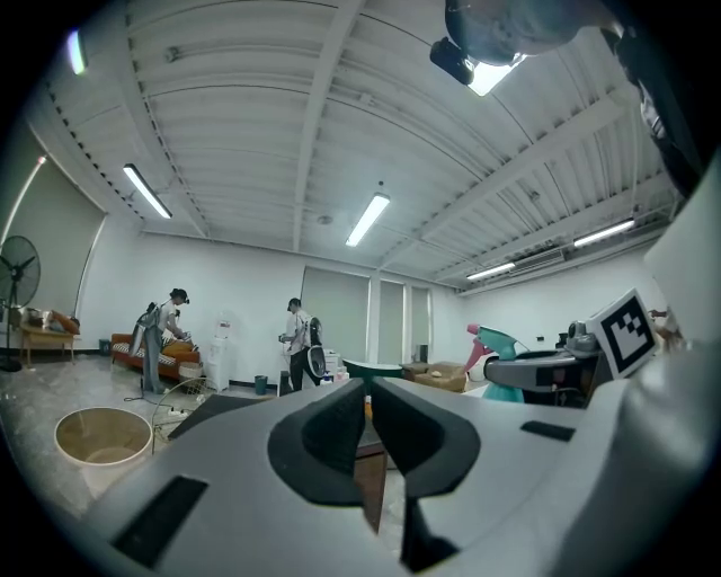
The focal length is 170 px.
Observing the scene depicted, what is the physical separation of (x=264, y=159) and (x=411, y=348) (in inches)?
174.93

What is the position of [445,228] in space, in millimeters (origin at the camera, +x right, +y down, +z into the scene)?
(1345, -989, 2505)

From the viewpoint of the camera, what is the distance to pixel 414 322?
415.1cm

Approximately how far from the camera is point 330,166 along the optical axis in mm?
1586

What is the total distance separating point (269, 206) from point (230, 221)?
3.329 feet

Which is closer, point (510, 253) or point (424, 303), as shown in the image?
point (510, 253)

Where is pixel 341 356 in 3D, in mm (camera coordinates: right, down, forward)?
(-432, 1424, 3410)

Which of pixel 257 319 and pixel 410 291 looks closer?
pixel 257 319

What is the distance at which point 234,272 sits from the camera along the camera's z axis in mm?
2836

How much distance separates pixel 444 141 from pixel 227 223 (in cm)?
350.9

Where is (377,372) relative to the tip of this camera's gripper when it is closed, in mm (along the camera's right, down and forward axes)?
(263, 1411, 2681)

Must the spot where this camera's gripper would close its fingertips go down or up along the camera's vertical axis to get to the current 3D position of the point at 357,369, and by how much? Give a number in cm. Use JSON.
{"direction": "down", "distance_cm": 129.4}

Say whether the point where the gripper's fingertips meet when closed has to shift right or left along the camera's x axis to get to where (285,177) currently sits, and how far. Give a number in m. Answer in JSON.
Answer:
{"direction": "left", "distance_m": 0.924}

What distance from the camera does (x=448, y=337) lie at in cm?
439.6

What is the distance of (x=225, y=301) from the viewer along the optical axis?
2.67 metres

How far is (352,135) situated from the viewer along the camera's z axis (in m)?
1.24

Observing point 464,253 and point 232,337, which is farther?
point 464,253

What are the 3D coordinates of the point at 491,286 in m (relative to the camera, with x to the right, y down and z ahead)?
(3.399, -0.060, 3.839)

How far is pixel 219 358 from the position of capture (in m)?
2.10

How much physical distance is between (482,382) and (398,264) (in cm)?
366.0

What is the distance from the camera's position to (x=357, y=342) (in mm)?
3609

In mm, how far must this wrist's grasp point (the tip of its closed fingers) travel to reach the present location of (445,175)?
2176

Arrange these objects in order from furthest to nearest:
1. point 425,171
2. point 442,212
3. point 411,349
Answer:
point 411,349 → point 442,212 → point 425,171

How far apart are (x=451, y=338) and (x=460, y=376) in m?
2.10

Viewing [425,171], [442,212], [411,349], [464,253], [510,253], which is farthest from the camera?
[411,349]

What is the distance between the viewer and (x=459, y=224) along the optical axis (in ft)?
7.79

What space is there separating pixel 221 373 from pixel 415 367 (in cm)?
341.5
